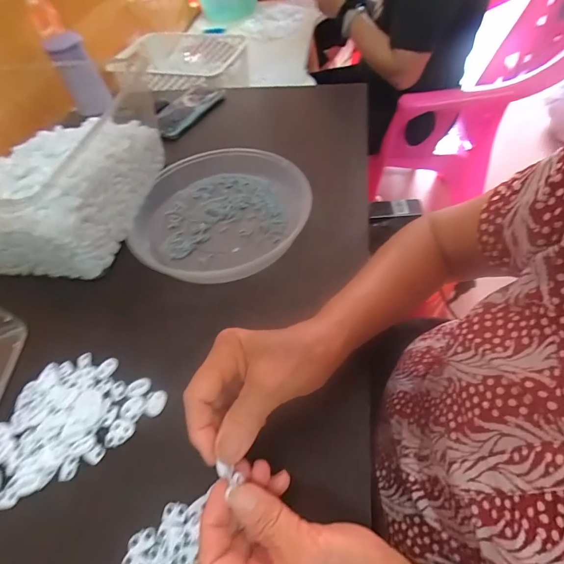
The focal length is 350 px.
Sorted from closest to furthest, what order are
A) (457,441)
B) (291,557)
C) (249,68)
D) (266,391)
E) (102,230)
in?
(291,557)
(266,391)
(457,441)
(102,230)
(249,68)

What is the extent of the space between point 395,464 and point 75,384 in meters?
0.334

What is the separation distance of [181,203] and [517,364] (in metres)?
0.441

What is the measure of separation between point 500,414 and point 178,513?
0.836 feet

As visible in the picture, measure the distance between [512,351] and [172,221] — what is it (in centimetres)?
41.7

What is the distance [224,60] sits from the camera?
0.914 meters

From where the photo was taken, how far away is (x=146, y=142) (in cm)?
52.5

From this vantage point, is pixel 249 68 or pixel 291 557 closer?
pixel 291 557

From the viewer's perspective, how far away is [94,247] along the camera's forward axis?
1.355 feet

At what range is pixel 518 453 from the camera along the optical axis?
8.68 inches

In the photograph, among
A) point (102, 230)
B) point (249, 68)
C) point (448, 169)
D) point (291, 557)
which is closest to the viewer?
point (291, 557)

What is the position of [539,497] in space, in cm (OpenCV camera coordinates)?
(14.9, 12.5, 20.2)

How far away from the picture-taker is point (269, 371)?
0.231 meters

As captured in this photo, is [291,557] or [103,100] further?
[103,100]

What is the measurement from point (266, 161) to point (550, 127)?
6.067 ft

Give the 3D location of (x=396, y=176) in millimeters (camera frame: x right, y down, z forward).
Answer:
(501, -461, 1534)

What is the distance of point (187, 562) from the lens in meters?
0.263

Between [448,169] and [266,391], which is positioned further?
[448,169]

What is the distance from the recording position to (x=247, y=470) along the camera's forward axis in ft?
0.772

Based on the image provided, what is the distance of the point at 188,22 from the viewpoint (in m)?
1.503

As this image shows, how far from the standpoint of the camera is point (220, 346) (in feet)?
0.791

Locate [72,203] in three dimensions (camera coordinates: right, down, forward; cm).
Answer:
(-22.6, -8.5, 37.8)

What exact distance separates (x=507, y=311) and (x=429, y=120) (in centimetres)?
79.5
